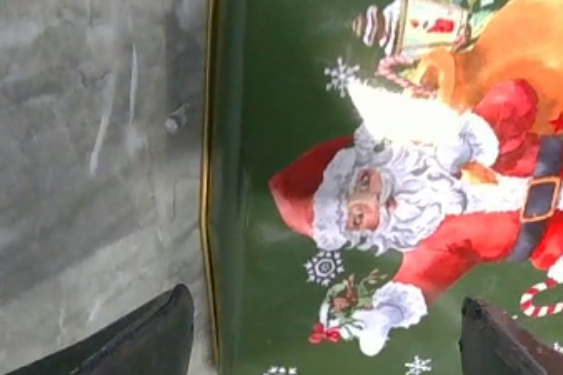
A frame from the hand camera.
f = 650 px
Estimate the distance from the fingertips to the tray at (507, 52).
3.0 inches.

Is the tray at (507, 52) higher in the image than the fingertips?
Yes.

